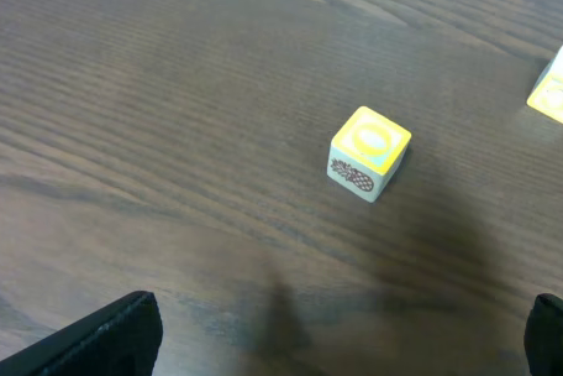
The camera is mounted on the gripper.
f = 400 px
Prompt: Is the block at 371,140's pixel x-coordinate less than half the image width?
Response: No.

Prompt: If a printed copy of the photo were rotated by 180 degrees once, where would the block at 371,140 be, left or right?
Response: Left.

